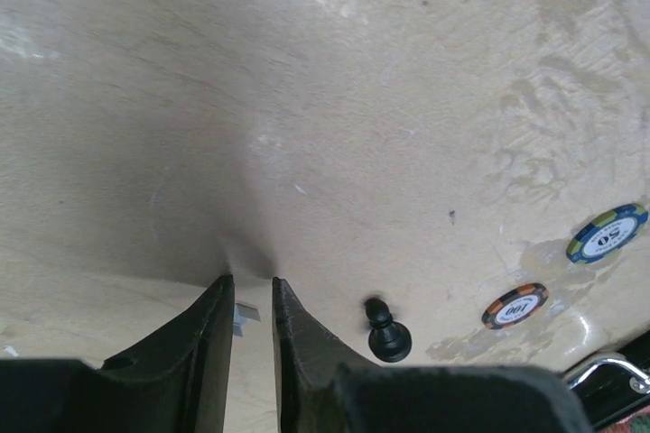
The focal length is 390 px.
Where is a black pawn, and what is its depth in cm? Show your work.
Location: (387, 337)
Opposite edges: (368, 343), (394, 321)
Span in the image = √((394 − 368)² + (343 − 321)²) = 34 px
Real span ≈ 1.8 cm
Distance = focal length × real span ÷ span in the image = 390 × 1.8 ÷ 34 = 20.6 cm
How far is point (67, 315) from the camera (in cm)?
13.9
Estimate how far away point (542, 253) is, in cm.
19.6
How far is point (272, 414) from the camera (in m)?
0.244
